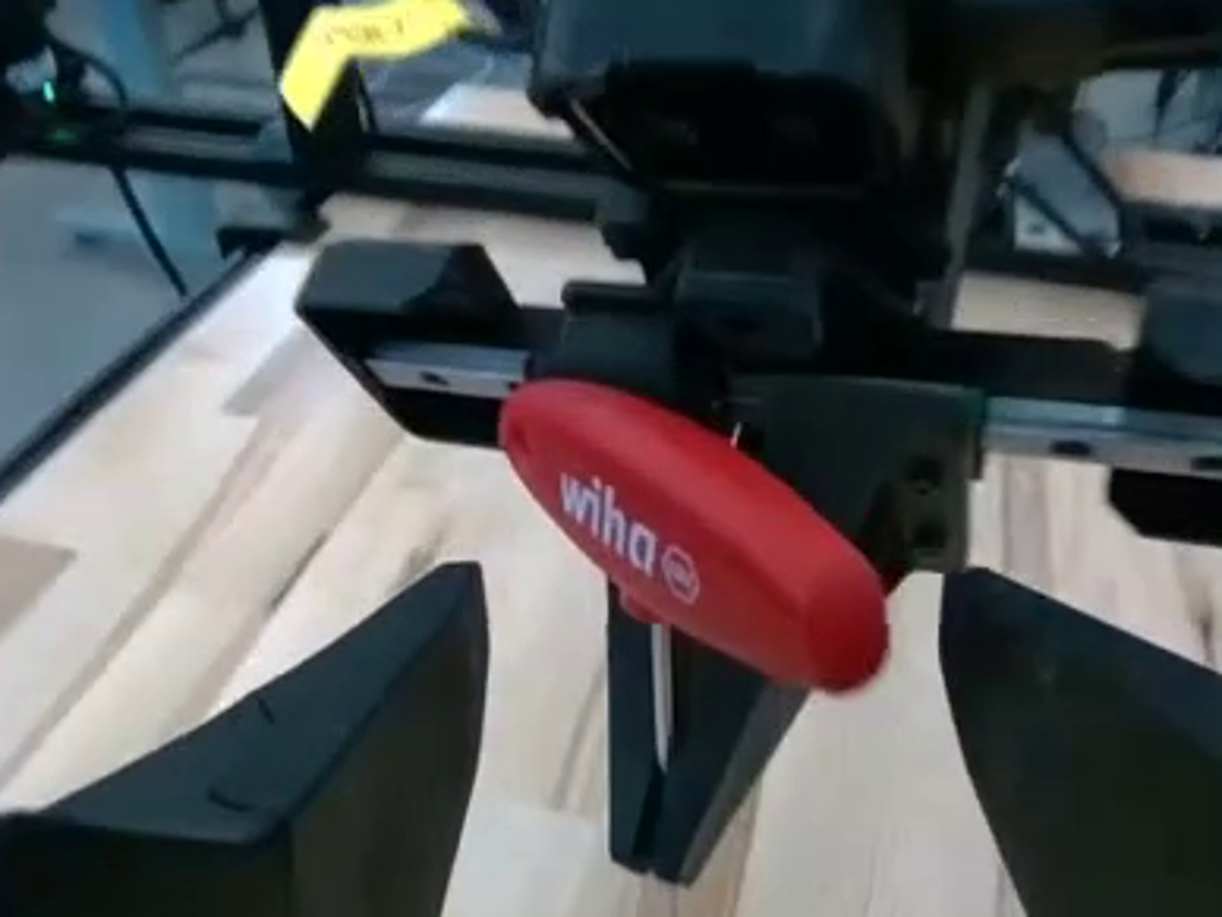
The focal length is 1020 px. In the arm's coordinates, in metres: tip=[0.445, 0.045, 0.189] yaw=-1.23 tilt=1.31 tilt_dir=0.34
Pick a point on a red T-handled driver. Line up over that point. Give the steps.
Red T-handled driver: at (707, 540)
Spot straight below the gripper: below the image
Error right in the image ≈ -0.001 m
Error up in the image ≈ 0.010 m
Image right, in the arm's axes = (cos(yaw), sin(yaw)) = (cos(-1.23), sin(-1.23)) = (0.334, -0.942)
Image up, in the arm's axes = (-sin(yaw), cos(yaw)) = (0.942, 0.334)
Move = error right × image right + error up × image up = -0.001 × (0.334, -0.942) + 0.010 × (0.942, 0.334) = (0.009, 0.004) m
Goal = tip + move = (0.445, 0.045) + (0.009, 0.004) = (0.454, 0.049) m
Length of the move = √(0.009² + 0.004²) = 0.010 m
Lined up to begin with (within 0.02 m)? 0.010 < 0.02, so yes
